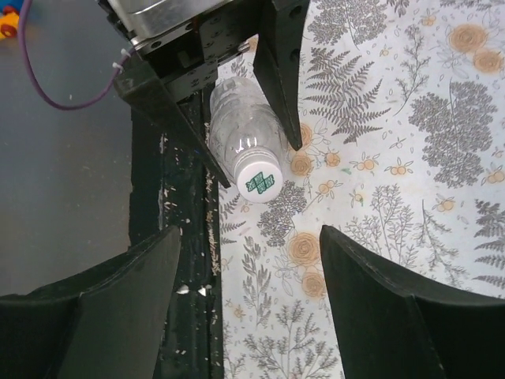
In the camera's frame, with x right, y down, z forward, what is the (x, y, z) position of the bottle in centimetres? (-0.3, -3.5, 21.3)
